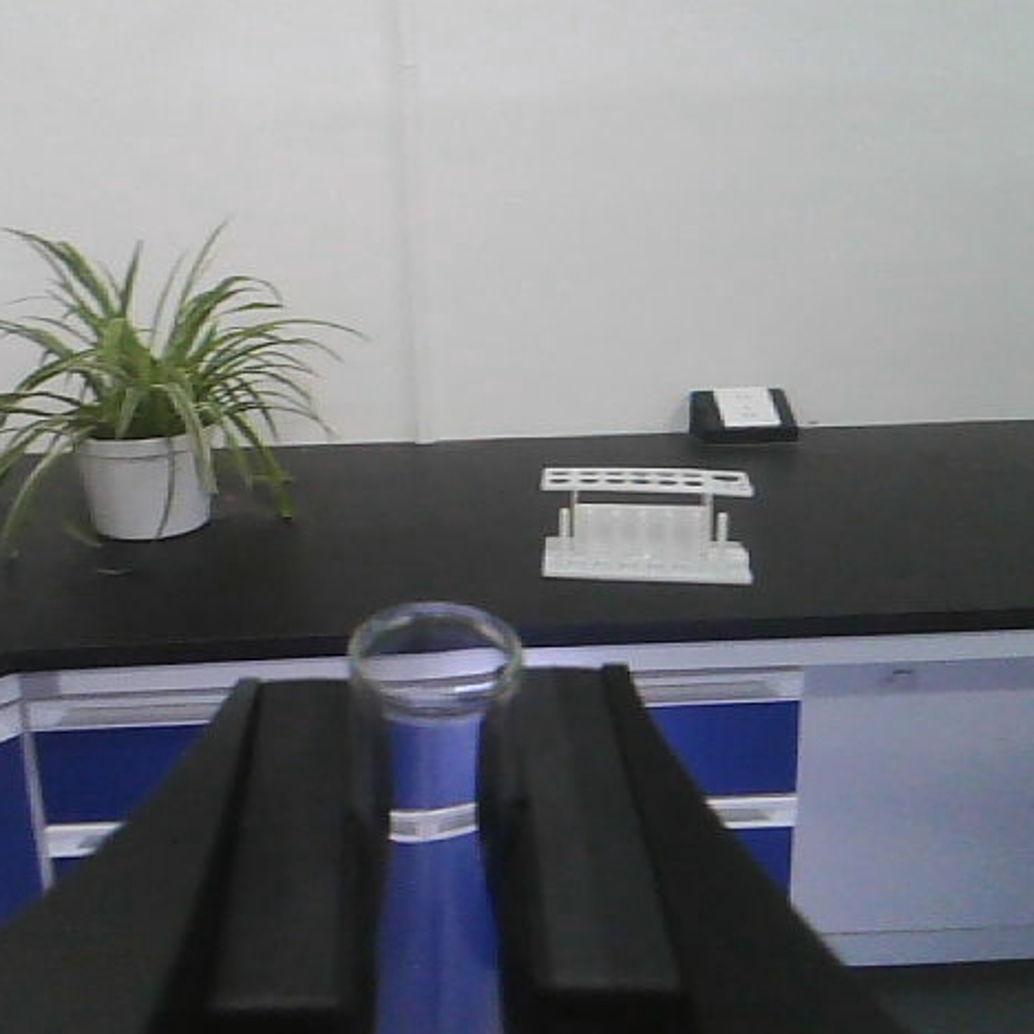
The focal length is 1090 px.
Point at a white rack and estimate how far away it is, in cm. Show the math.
Pixel: (610, 542)
Endpoints: (647, 469), (647, 579)
Size in the image = 579 - 469 = 110 px
True size ~ 12.0 cm
Distance = focal length * true size / size in the image = 1090 * 12.0 / 110 = 118.9 cm
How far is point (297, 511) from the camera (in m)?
1.392
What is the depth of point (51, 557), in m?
1.246
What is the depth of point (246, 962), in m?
0.075
